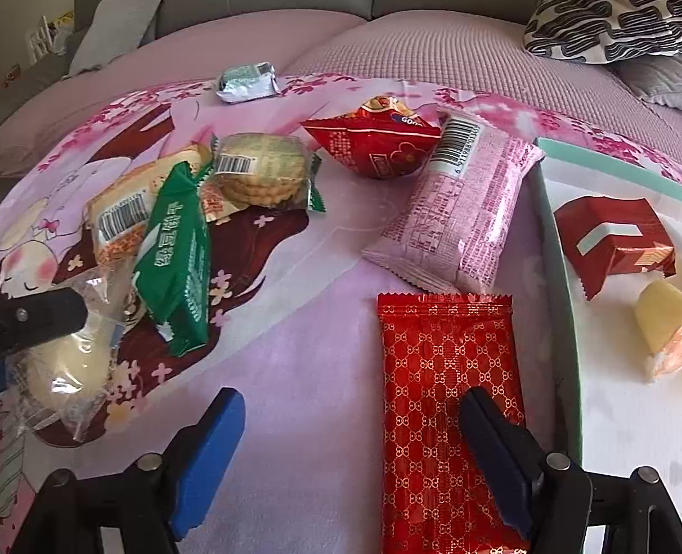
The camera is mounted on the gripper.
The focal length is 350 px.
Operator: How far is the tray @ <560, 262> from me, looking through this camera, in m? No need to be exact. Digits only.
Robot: 0.12
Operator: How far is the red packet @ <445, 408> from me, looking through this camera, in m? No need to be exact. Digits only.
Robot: 0.12
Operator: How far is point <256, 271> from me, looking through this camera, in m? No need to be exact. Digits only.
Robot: 0.17
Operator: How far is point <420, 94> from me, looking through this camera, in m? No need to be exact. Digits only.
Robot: 0.28
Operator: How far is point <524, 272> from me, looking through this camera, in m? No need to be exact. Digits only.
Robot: 0.15
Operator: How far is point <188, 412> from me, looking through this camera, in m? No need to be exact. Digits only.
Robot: 0.13
